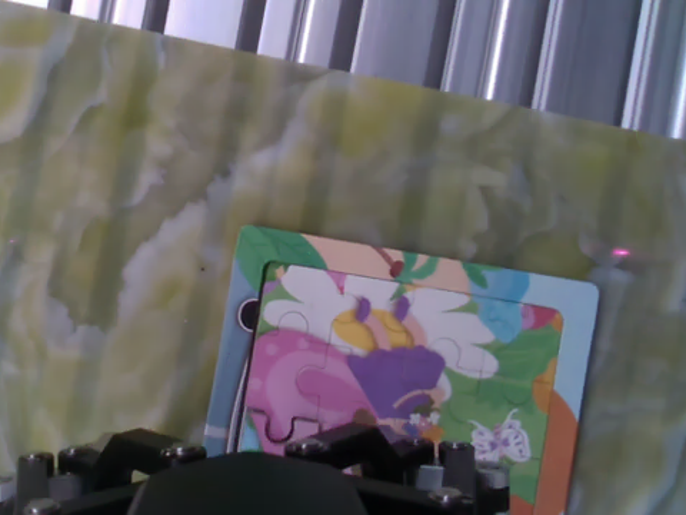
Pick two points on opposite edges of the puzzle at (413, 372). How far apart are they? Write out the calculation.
Physical size ≈ 14.5 cm
Endpoints: (223, 340), (579, 401)
Size in the image = √((579 − 223)² + (401 − 340)²) = 361 px
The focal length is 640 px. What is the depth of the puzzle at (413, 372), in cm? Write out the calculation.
Distance from the camera = focal length × physical size ÷ size in the image = 640 × 14.5 ÷ 361 = 25.7 cm
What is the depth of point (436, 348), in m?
0.259
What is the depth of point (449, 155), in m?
0.268
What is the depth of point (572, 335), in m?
0.260
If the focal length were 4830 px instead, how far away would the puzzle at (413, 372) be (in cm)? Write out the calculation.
Distance from the camera = focal length × physical size ÷ size in the image = 4830 × 14.5 ÷ 361 = 194.0 cm
